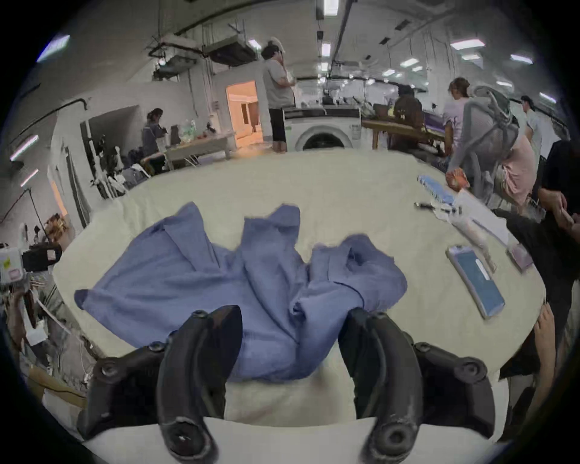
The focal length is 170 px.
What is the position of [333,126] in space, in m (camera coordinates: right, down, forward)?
(0.324, -0.790, 1.097)

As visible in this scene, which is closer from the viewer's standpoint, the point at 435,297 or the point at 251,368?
the point at 251,368

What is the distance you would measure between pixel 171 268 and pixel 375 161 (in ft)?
2.737

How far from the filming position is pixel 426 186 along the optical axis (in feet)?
1.450

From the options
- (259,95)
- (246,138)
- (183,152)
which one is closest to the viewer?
(183,152)

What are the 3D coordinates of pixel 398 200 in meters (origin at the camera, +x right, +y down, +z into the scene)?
(0.277, -0.081, 0.378)

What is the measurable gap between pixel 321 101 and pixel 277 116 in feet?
2.558

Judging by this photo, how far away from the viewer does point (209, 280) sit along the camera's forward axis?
22.7 cm

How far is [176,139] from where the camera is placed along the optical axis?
1.281 m

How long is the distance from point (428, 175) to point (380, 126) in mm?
733

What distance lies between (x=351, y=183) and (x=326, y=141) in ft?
3.032

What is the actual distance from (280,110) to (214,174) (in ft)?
4.696

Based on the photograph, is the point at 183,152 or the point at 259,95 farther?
the point at 259,95

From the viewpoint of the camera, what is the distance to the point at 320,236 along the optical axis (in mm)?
303

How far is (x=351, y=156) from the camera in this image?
2.543 ft

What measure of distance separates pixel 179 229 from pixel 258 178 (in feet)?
1.156

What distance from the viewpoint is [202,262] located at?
25.7cm

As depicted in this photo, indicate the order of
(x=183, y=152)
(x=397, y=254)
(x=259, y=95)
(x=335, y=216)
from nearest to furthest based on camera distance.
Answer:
(x=397, y=254) → (x=335, y=216) → (x=183, y=152) → (x=259, y=95)

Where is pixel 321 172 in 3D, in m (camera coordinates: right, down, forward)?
(0.112, -0.216, 0.587)

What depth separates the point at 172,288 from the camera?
0.220 m

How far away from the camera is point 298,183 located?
1.684ft

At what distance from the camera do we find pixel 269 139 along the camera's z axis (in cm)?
554.8

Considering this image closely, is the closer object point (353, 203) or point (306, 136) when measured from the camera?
point (353, 203)
